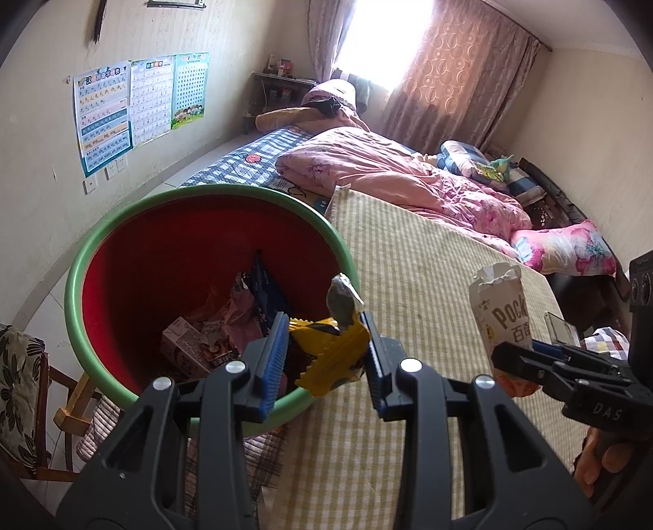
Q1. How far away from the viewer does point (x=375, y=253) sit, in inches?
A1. 12.5

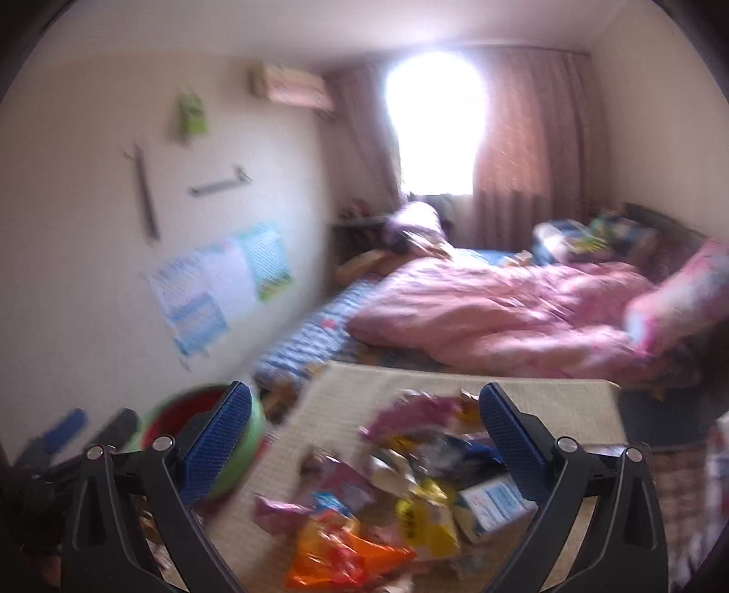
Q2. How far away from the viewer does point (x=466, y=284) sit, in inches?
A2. 47.6

